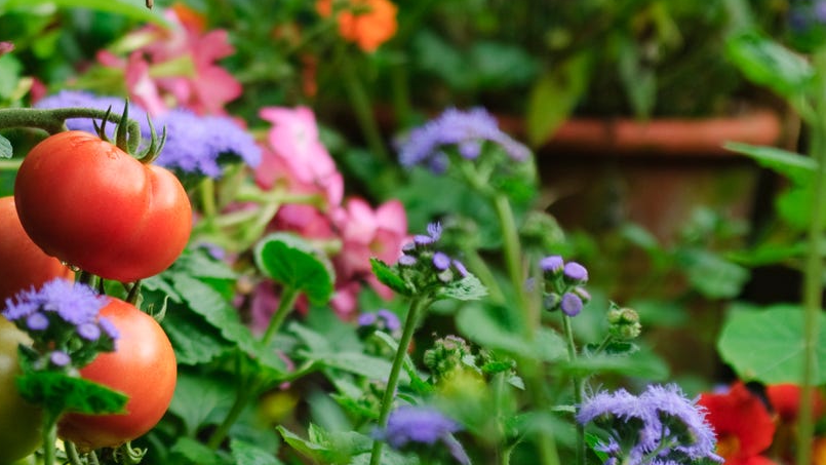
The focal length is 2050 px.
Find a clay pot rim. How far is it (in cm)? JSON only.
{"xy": [664, 133], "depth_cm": 156.9}
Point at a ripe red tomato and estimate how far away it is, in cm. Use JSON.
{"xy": [101, 206], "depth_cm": 73.3}
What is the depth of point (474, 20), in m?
1.74
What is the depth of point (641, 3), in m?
1.61
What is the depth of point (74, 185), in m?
0.73
